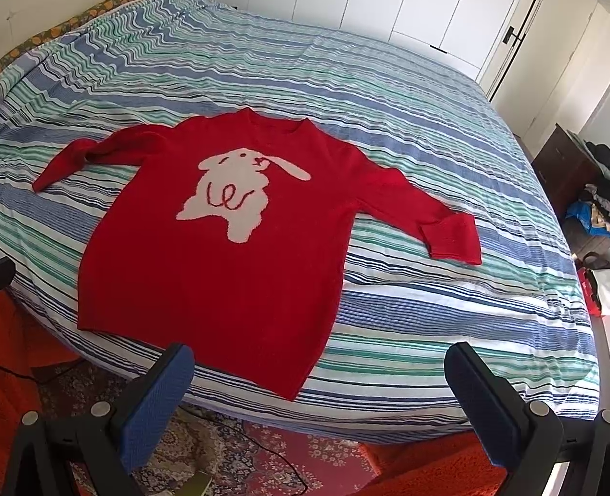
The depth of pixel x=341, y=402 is 282 millimetres.
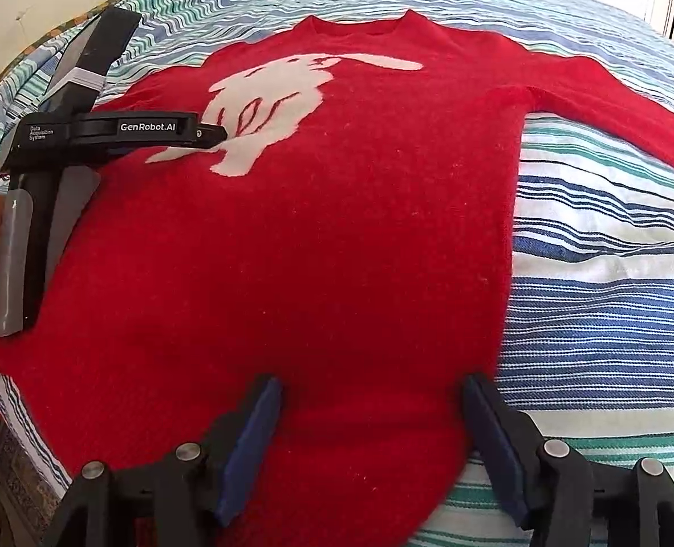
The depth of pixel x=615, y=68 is 235 millimetres.
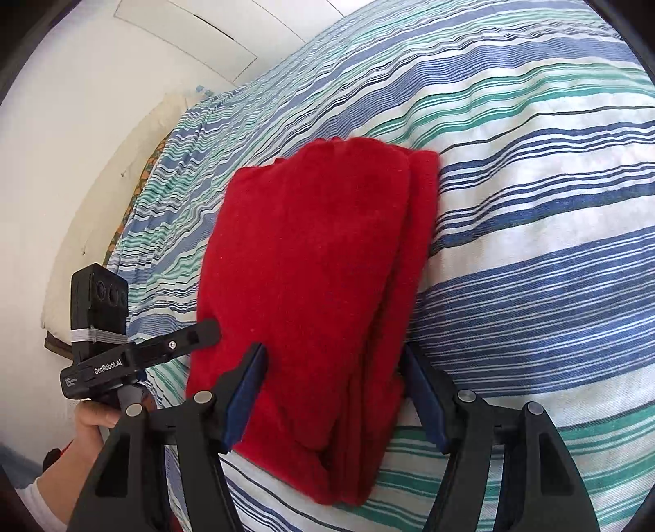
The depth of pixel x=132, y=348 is 116 millimetres.
